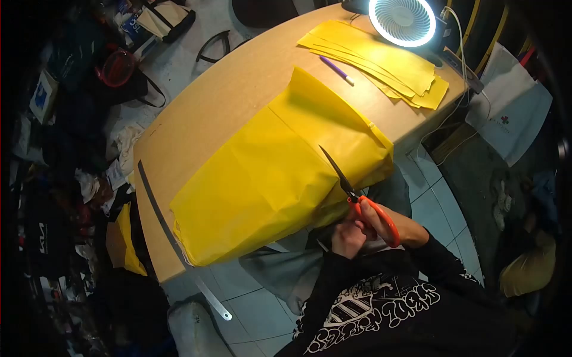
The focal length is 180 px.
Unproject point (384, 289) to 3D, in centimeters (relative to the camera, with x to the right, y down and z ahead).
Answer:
(17.5, 19.8, 26.3)

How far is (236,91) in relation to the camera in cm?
43.5

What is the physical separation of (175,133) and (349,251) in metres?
0.591

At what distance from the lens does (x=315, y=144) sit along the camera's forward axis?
0.334 m

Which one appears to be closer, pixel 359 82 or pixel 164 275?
pixel 359 82

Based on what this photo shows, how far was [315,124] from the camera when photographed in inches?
13.37

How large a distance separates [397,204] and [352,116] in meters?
0.365

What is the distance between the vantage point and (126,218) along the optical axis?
36.47 inches

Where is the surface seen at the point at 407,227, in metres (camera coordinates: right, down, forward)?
(0.186, 0.070, 0.240)

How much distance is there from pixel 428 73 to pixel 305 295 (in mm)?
684

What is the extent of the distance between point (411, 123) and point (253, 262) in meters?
0.625

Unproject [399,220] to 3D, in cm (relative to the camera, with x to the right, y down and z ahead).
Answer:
(17.7, 6.0, 25.4)

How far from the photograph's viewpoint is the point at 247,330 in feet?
3.293

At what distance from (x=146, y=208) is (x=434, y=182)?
146.7 centimetres

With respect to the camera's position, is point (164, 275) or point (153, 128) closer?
point (164, 275)

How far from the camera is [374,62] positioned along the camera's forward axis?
34.5cm

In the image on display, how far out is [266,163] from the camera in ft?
1.150

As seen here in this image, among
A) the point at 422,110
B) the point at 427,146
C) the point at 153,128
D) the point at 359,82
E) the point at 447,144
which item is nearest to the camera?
the point at 422,110

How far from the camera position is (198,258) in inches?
14.69

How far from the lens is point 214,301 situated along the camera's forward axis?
34.3 cm

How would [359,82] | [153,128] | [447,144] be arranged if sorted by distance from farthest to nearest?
1. [447,144]
2. [153,128]
3. [359,82]

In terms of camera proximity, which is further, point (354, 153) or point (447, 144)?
point (447, 144)

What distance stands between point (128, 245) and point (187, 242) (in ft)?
3.486
